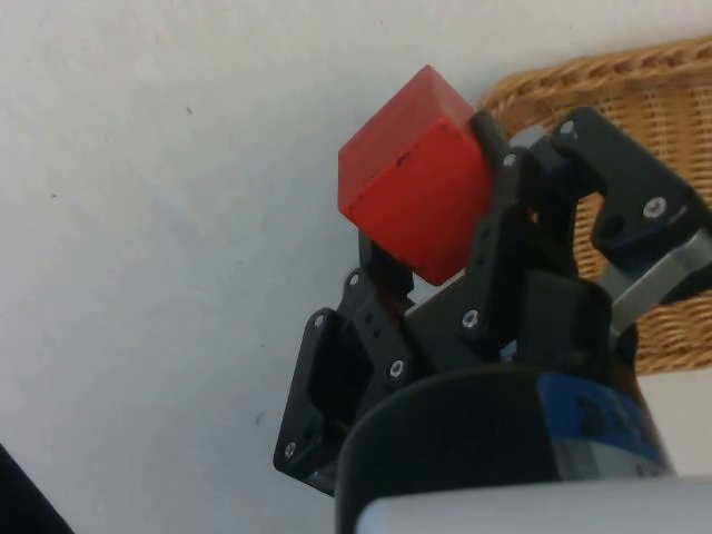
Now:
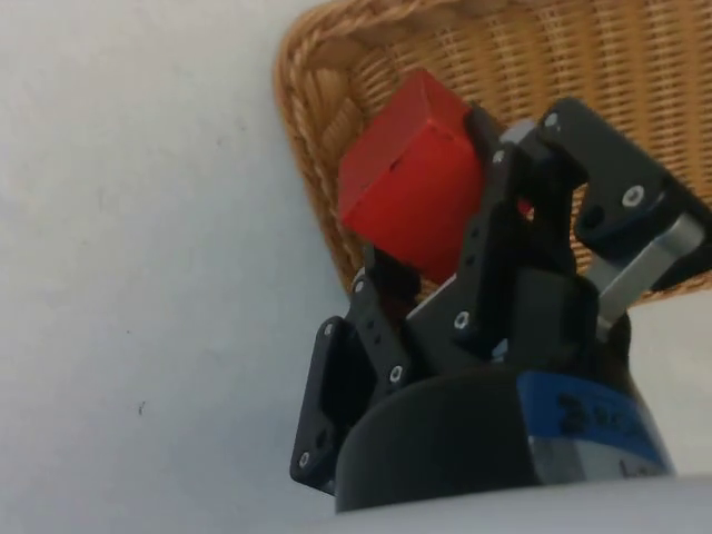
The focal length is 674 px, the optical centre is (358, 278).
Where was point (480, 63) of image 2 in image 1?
[634, 130]
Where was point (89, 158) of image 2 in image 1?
[260, 187]
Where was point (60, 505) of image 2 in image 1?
[161, 505]
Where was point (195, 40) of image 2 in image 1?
[377, 92]
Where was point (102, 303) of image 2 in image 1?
[243, 317]
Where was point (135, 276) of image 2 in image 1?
[278, 295]
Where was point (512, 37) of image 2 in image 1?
[667, 109]
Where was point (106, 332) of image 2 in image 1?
[241, 344]
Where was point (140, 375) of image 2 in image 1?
[264, 387]
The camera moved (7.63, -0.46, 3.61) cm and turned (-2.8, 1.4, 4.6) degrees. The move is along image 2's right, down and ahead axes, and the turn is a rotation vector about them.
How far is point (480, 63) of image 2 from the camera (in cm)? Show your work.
Same point in image 1: (634, 130)
Lens distortion: small
Without the rotation = (634, 130) rotated by (2.8, -1.4, -4.6) degrees = (604, 75)
Disparity in x = 604 - 480 = 124 px
Pixels from centre = 604 - 358 = 246 px
Depth = (focal length * move right - pixels from centre * move ahead) / disparity = (674 * 7.63 - 246 * 3.61) / 124 = (5142.62 - 888.06) / 124 = 4254.56 / 124 = 34.3 cm
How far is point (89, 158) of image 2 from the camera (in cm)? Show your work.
Same point in image 1: (260, 187)
Lens distortion: small
Without the rotation = (260, 187) rotated by (2.8, -1.4, -4.6) degrees = (234, 162)
Disparity in x = 234 - 89 = 145 px
Pixels from centre = 234 - 358 = -124 px
Depth = (focal length * move right - pixels from centre * move ahead) / disparity = (674 * 7.63 - (-124) * 3.61) / 145 = (5142.62 - (-447.64)) / 145 = 5590.26 / 145 = 38.6 cm
